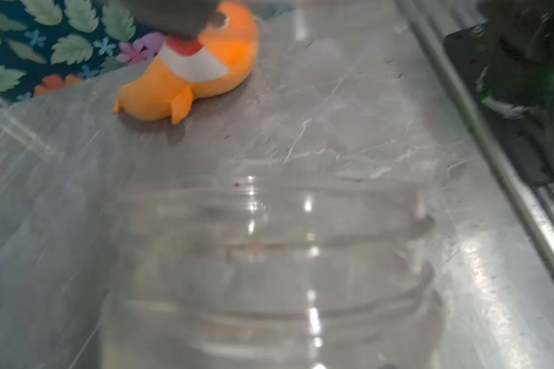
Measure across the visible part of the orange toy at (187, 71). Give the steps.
True size ≈ 20.5 cm
Edge pixels: (125, 111), (257, 28)
Size in pixels = sqrt((257 - 125)^2 + (111 - 28)^2) = 156 px
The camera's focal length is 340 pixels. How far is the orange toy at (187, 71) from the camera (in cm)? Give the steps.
Distance = focal length * true size / size in pixels = 340 * 20.5 / 156 = 44.7 cm
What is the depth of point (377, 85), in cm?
42.3
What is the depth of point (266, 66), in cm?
48.8
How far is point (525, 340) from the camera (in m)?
0.265
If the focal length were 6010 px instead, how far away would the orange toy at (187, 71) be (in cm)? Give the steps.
Distance = focal length * true size / size in pixels = 6010 * 20.5 / 156 = 789.8 cm
